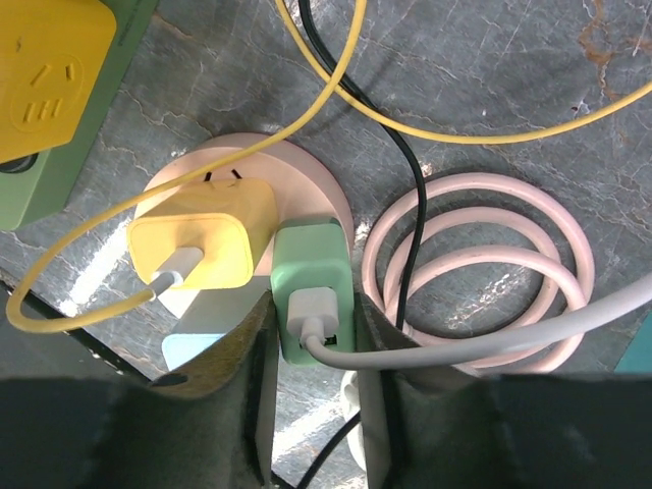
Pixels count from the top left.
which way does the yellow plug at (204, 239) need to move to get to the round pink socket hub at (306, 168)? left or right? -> right
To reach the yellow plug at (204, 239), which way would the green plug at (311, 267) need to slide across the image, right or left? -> left
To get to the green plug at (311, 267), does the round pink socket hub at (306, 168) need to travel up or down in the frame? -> down
